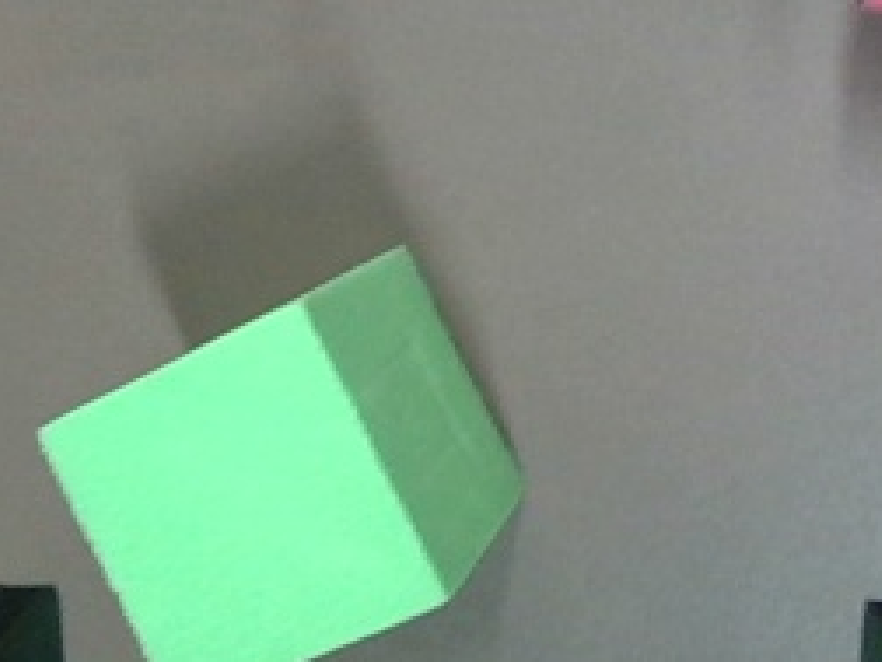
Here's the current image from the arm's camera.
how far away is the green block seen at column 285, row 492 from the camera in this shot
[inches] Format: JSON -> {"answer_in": 9.6}
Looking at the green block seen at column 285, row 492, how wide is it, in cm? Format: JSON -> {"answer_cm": 8.1}
